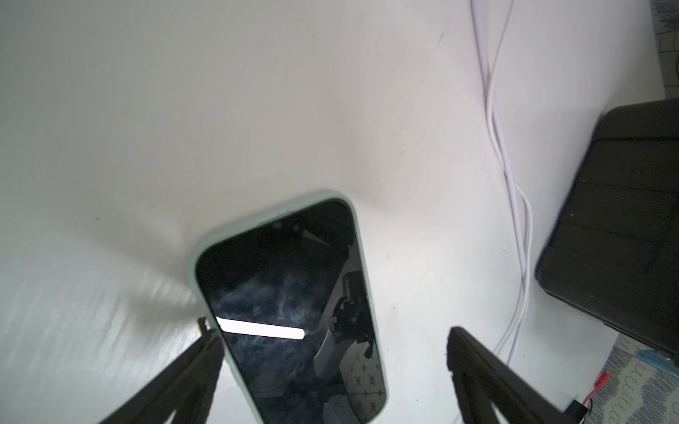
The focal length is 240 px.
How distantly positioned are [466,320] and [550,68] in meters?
0.184

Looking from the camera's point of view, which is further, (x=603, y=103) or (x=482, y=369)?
(x=603, y=103)

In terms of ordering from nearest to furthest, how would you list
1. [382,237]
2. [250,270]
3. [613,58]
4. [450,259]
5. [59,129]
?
[59,129] < [250,270] < [382,237] < [450,259] < [613,58]

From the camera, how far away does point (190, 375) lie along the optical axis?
0.242 feet

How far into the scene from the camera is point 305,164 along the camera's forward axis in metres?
0.101

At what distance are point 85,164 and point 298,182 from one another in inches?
2.66

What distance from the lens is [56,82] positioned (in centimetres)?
6.7

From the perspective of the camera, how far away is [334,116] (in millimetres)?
102

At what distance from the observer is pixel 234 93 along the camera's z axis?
3.36 inches

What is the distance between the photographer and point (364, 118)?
0.358 feet

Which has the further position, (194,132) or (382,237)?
(382,237)

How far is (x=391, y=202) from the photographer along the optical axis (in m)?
0.127

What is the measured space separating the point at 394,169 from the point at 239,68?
8.0cm

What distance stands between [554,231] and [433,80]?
219 mm

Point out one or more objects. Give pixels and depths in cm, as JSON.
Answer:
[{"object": "pale green case", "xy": [275, 214], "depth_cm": 10.0}]

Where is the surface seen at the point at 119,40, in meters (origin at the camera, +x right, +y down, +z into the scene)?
(-0.065, -0.047, 0.070)

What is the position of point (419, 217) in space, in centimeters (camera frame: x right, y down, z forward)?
(4.9, 0.5, 13.9)

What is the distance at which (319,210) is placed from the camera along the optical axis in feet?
0.359
